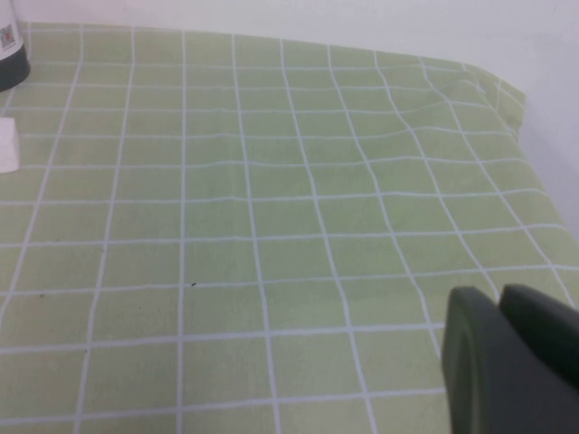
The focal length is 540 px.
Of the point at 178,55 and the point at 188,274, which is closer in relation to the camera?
the point at 188,274

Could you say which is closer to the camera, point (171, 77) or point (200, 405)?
point (200, 405)

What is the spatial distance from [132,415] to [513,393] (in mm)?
236

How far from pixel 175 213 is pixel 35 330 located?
0.393ft

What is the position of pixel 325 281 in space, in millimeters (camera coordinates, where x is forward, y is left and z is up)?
(351, -28, -38)

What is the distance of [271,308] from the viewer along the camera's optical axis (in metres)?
0.330

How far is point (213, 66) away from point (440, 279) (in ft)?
1.009

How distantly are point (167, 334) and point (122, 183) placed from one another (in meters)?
0.140

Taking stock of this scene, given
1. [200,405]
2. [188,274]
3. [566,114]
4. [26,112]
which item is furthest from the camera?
[566,114]

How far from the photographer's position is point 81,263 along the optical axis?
0.340 metres

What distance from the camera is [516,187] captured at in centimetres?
44.3

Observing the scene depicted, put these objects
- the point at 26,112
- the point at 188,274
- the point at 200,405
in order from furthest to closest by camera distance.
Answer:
the point at 26,112 > the point at 188,274 > the point at 200,405

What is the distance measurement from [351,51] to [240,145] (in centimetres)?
19.3

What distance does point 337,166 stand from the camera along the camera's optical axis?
17.38 inches

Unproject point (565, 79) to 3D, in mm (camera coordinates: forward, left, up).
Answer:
(577, -299, 152)

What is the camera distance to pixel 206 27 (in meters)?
0.554

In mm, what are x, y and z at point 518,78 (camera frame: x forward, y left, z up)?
(583, -251, 154)

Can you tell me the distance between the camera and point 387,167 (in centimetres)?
44.7

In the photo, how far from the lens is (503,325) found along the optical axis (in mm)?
97

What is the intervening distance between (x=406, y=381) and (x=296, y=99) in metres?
0.294

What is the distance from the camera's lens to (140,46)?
54.0 cm

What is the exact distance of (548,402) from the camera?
0.072 meters

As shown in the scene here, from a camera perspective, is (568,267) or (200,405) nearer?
(200,405)
